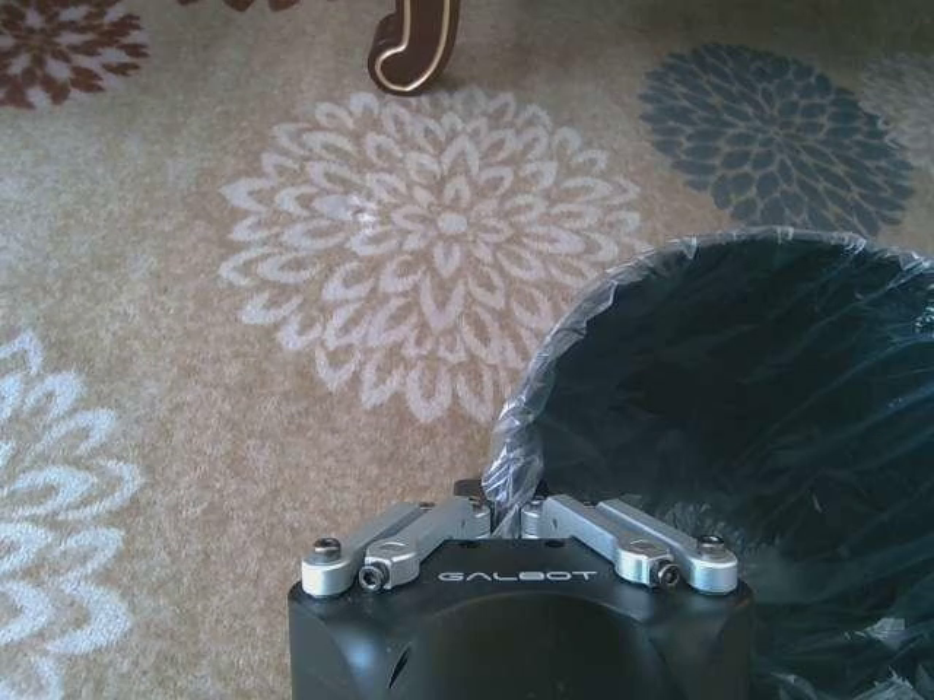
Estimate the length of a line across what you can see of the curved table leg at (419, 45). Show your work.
Actual size ~ 8.6 cm
Endpoints: (376, 34), (450, 53)
Size in the image = sqrt((450 - 376)**2 + (53 - 34)**2) = 76 px
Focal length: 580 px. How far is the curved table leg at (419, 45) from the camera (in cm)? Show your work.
Depth = focal length * actual size / size in the image = 580 * 8.6 / 76 = 65.6 cm
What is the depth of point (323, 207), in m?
0.59
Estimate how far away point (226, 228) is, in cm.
55.6
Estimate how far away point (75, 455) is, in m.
0.44
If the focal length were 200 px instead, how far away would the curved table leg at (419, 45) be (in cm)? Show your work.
Depth = focal length * actual size / size in the image = 200 * 8.6 / 76 = 22.6 cm
